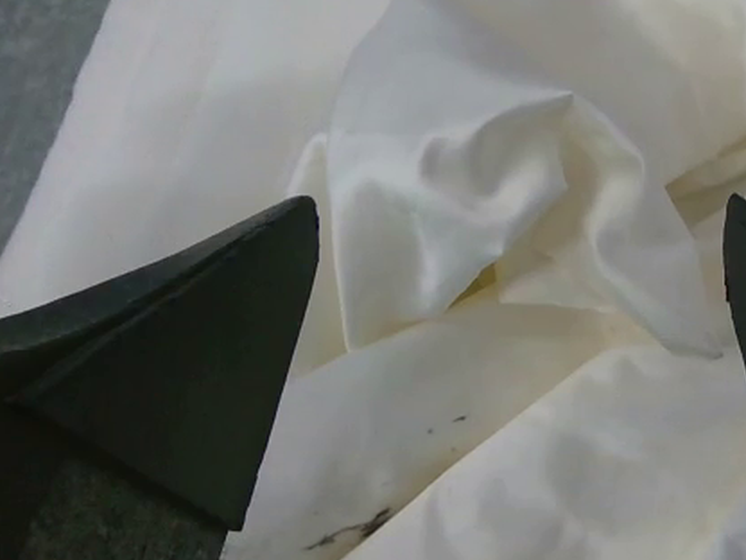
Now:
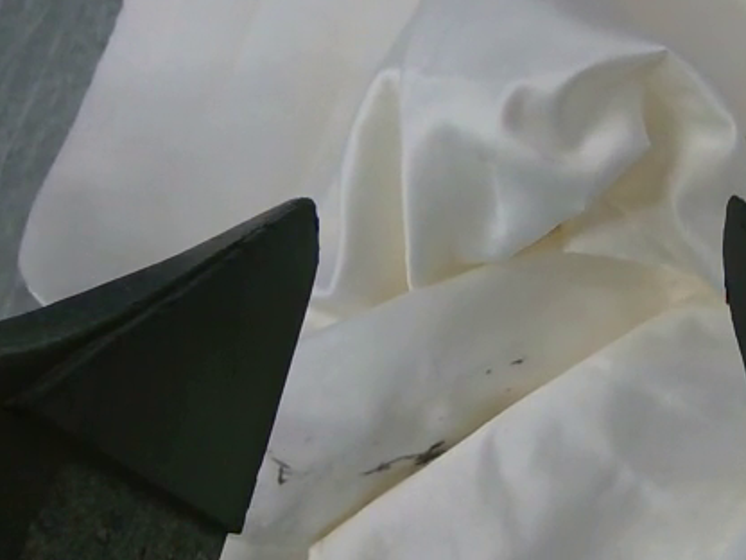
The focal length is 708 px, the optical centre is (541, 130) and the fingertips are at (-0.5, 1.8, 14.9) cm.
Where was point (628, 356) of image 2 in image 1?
[567, 403]
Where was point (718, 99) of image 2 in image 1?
[626, 138]
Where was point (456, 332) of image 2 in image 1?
[395, 392]
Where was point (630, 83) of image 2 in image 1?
[544, 130]
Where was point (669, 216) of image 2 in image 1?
[592, 257]
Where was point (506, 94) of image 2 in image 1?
[422, 146]
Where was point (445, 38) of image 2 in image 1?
[367, 99]
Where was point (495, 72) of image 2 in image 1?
[413, 127]
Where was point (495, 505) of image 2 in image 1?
out of view
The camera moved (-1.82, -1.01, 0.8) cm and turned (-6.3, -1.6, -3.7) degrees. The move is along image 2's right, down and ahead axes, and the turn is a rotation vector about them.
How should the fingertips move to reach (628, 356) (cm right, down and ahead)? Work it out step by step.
Same point in image 1: (567, 403)
Lens distortion: small
Corrected for the turn = (567, 403) rotated by (6.3, 1.6, 3.7) degrees = (571, 319)
Shift in x = 571 - 628 = -57 px
Pixels from centre = 571 - 541 = 30 px
Depth = (focal length * move right - pixels from centre * move ahead) / shift = (708 * (-1.82) - 30 * 0.8) / (-57) = (-1288.56 - 24) / (-57) = -1312.56 / (-57) = 23.0 cm
Right of the camera = (x - centre x) * depth / focal length = (628 - 541) * 23.0 / 708 = 2.8 cm
Down from the camera = (y - centre y) * depth / focal length = (356 - 130) * 23.0 / 708 = 7.3 cm
Offset = (right, down, depth) - fingertips = (2.8, 7.3, 23.0) - (-0.5, 1.8, 14.9) = (3.3, 5.5, 8.1) cm
Would the fingertips close on that exact spot? no
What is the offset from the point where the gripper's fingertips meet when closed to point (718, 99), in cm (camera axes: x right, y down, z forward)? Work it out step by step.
Same point in image 1: (626, 138)
Lens distortion: small
Corrected for the turn = (626, 138) rotated by (6.3, 1.6, 3.7) degrees = (648, 66)
Shift in x = 648 - 718 = -70 px
Pixels from centre = 648 - 541 = 107 px
Depth = (focal length * move right - pixels from centre * move ahead) / shift = (708 * (-1.82) - 107 * 0.8) / (-70) = (-1288.56 - 85.6) / (-70) = -1374.16 / (-70) = 19.6 cm
Right of the camera = (x - centre x) * depth / focal length = (718 - 541) * 19.6 / 708 = 4.9 cm
Down from the camera = (y - centre y) * depth / focal length = (99 - 130) * 19.6 / 708 = -0.9 cm
Offset = (right, down, depth) - fingertips = (4.9, -0.9, 19.6) - (-0.5, 1.8, 14.9) = (5.4, -2.7, 4.7) cm
Would the fingertips close on that exact spot? no
